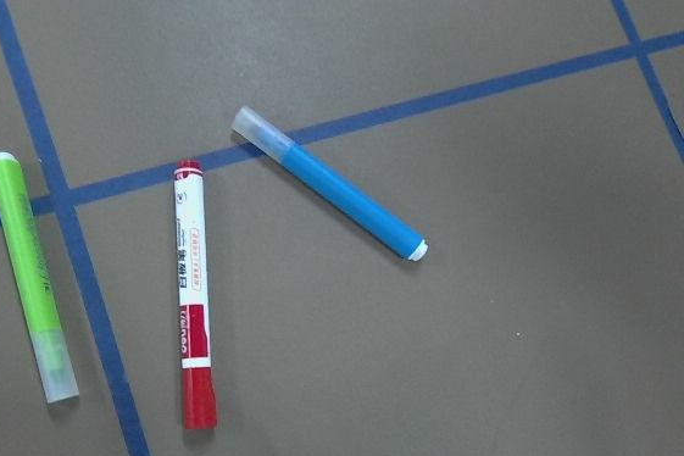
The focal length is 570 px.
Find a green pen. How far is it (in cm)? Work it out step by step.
Position in the image: (5, 171)
Edges: (0, 153), (62, 398)
Size in the image = sqrt((62 - 0)**2 + (398 - 153)**2) = 253 px
Actual size ~ 13.3 cm
Distance = focal length * actual size / size in the image = 570 * 13.3 / 253 = 30.0 cm
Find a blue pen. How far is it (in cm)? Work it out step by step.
Position in the image: (295, 159)
Edges: (237, 115), (423, 255)
Size in the image = sqrt((423 - 237)**2 + (255 - 115)**2) = 233 px
Actual size ~ 13.4 cm
Distance = focal length * actual size / size in the image = 570 * 13.4 / 233 = 32.8 cm
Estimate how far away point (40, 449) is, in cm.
28.7
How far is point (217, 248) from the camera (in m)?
0.320
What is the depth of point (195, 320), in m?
0.298
